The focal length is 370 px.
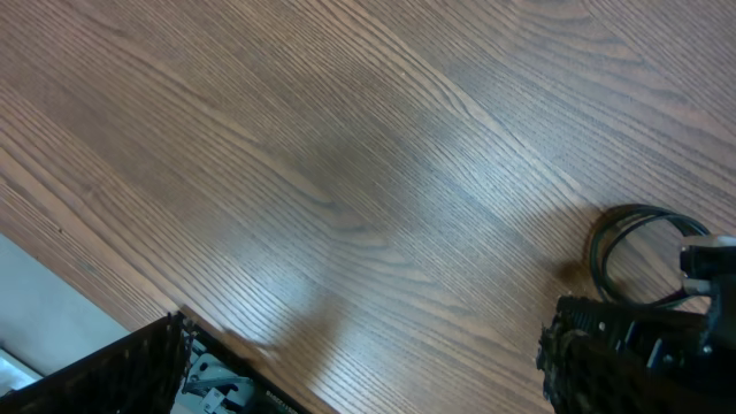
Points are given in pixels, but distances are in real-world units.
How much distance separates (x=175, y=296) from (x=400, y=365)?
10.08 inches

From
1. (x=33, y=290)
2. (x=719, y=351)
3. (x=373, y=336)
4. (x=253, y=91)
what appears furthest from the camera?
(x=33, y=290)

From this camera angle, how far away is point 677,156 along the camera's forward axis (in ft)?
1.139

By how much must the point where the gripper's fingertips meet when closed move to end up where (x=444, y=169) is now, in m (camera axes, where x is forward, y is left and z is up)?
(0.270, -0.074, 0.071)

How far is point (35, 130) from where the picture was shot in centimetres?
38.9

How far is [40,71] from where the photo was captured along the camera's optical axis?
0.380 metres

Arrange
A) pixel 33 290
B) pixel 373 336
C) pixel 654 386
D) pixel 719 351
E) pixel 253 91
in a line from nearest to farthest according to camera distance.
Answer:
pixel 654 386
pixel 719 351
pixel 253 91
pixel 373 336
pixel 33 290

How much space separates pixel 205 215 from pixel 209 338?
12.9 centimetres

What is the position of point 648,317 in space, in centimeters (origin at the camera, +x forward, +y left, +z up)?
(25.3, -19.1, -7.6)

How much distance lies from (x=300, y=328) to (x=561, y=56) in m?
0.373

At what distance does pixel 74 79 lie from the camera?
0.379m

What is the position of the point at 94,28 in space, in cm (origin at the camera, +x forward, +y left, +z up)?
(36.9, 27.4, 17.9)

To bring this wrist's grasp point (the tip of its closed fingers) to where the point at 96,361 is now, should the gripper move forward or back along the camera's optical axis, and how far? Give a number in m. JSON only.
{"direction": "back", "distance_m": 0.026}

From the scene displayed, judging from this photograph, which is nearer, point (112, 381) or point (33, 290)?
point (112, 381)

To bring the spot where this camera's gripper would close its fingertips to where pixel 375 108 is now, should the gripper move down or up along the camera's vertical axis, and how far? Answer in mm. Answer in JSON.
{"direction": "up", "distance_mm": 129}

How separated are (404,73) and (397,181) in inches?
4.06

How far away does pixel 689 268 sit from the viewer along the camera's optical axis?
250 millimetres

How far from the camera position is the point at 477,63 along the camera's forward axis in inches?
13.72

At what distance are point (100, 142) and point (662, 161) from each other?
559mm

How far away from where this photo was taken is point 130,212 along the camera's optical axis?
1.296 ft

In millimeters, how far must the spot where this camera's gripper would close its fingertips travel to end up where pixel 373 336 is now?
318

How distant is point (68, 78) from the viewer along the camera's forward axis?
1.243 feet

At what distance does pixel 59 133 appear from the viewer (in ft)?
1.273

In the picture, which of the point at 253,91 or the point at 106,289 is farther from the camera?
the point at 106,289

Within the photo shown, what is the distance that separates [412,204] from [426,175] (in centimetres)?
3.1

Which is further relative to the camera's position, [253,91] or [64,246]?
[64,246]

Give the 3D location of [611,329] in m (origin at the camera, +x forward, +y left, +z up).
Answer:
(0.268, -0.176, -0.088)
